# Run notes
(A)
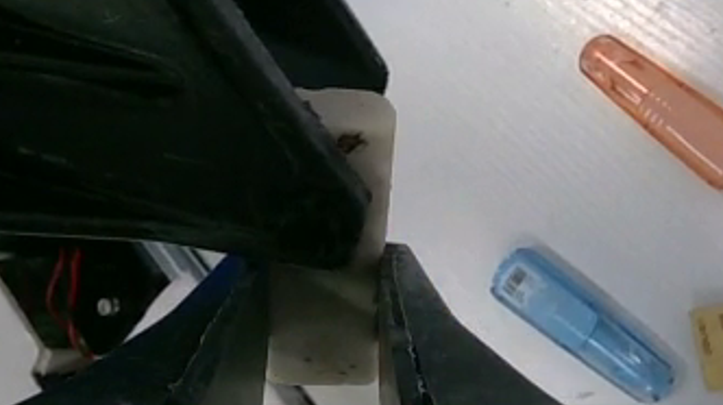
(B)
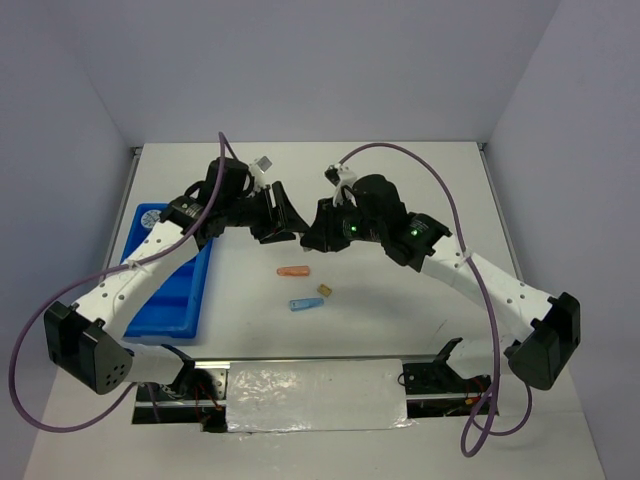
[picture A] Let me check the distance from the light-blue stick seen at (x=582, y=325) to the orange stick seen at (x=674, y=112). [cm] 9.5 centimetres
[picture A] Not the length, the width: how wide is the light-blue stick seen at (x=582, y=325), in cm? 3.0 centimetres
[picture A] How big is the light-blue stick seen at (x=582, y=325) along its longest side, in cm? 8.4 centimetres
